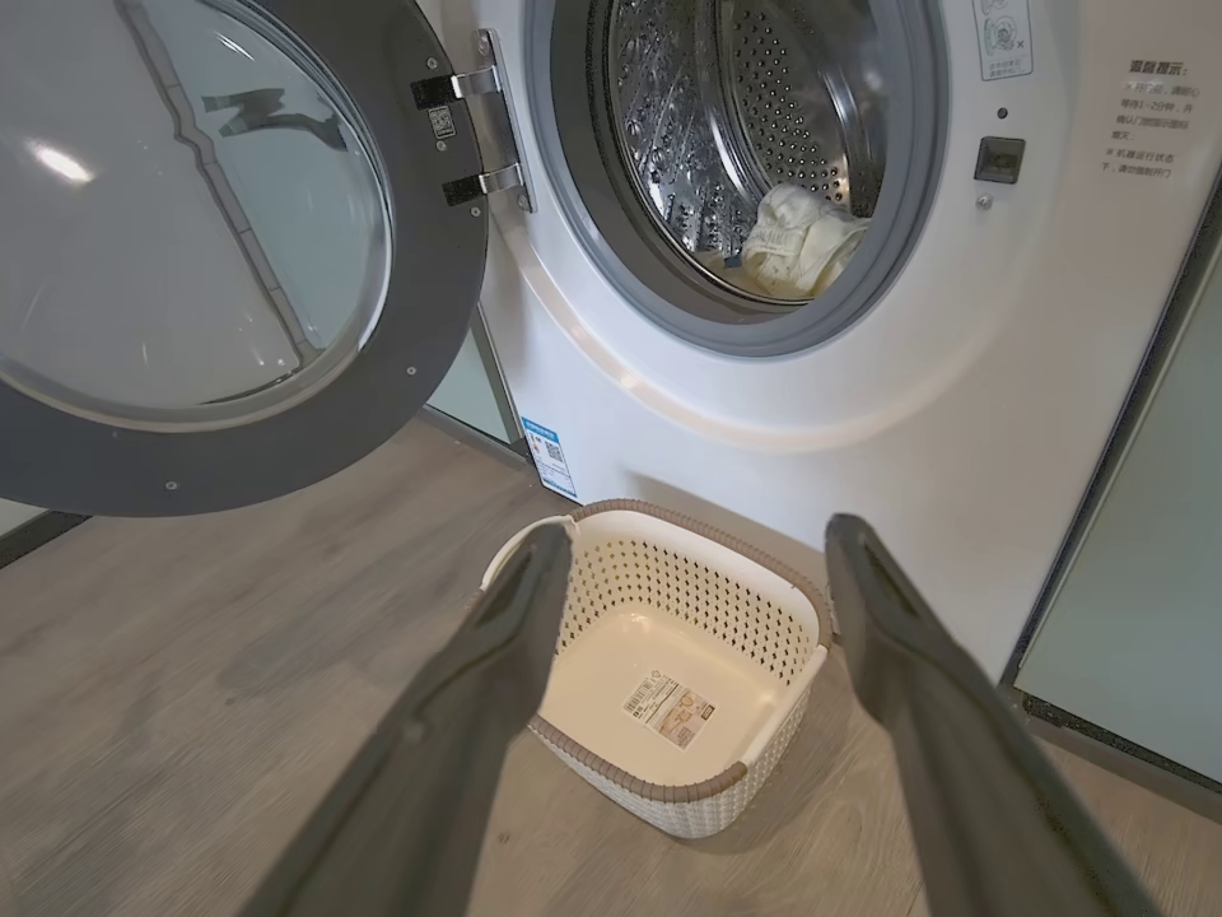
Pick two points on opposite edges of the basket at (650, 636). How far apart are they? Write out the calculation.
Actual span ~ 24.4 cm
Endpoints: (571, 767), (715, 530)
Span in the image = sqrt((715 - 571)**2 + (767 - 530)**2) = 277 px
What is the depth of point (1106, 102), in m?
0.271
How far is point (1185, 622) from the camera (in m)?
0.396
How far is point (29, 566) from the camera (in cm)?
89.8
